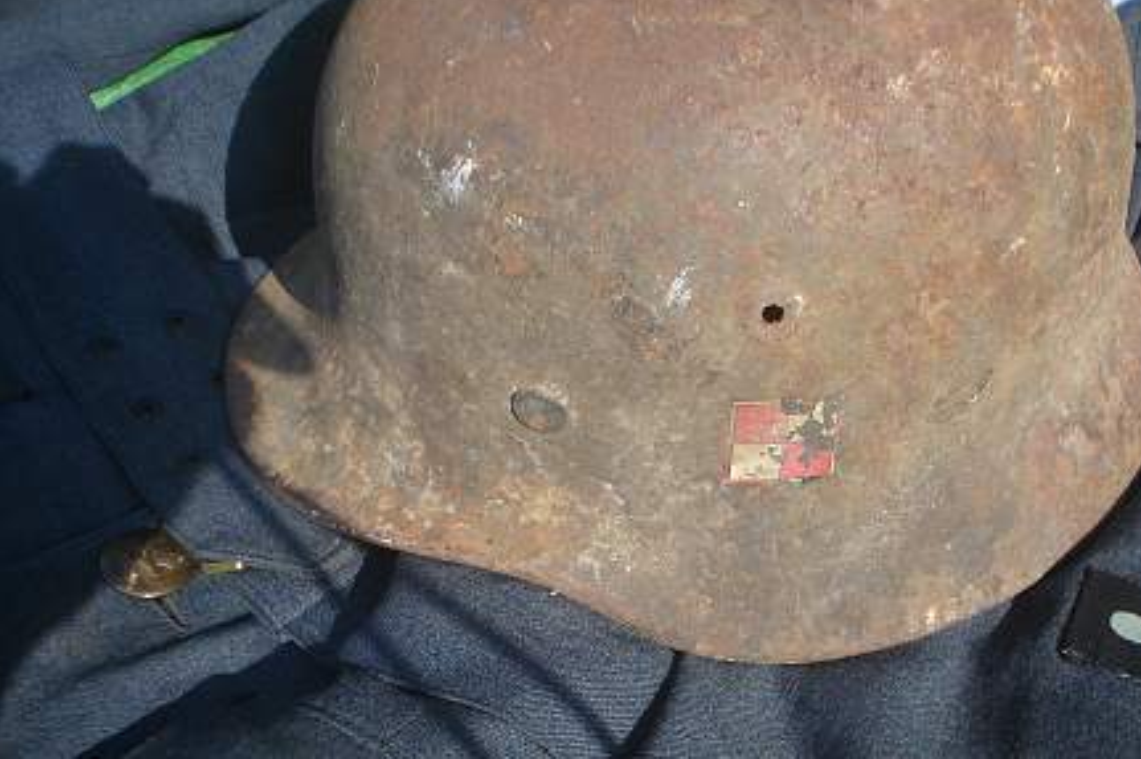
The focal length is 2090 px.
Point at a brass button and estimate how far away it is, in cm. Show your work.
Position in the image: (146, 564)
Opposite edges: (99, 561), (202, 569)
Size in the image = √((202 - 99)² + (569 - 561)²) = 103 px
Actual size ≈ 3.3 cm
Depth = focal length × actual size / size in the image = 2090 × 3.3 / 103 = 67.0 cm
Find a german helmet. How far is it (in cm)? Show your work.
Position in the image: (721, 244)
Opposite edges: (244, 316), (1126, 189)
Size in the image = √((1126 - 244)² + (316 - 189)²) = 891 px
Actual size ≈ 24.6 cm
Depth = focal length × actual size / size in the image = 2090 × 24.6 / 891 = 57.7 cm
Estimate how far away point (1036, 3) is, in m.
0.573
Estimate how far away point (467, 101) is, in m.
0.562
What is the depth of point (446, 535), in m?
0.614
